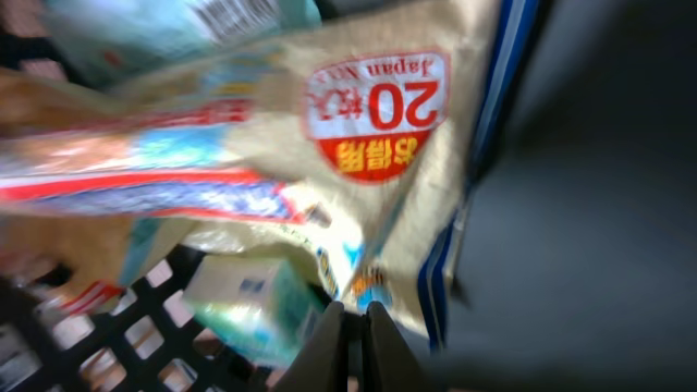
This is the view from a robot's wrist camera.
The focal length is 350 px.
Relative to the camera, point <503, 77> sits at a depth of 10.3cm.
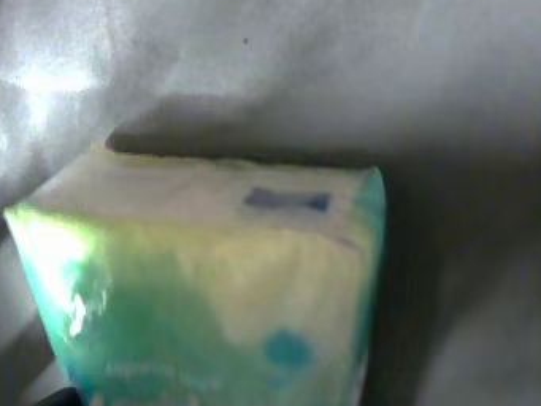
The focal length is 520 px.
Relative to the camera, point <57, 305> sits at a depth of 7.7cm.
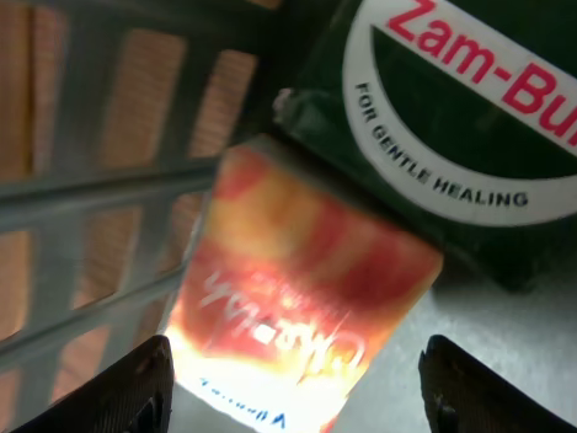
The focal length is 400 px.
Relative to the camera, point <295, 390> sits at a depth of 9.6cm.
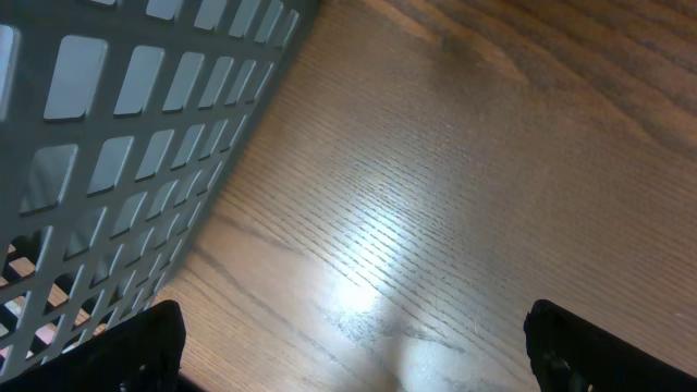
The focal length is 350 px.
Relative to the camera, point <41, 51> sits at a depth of 8.4cm.
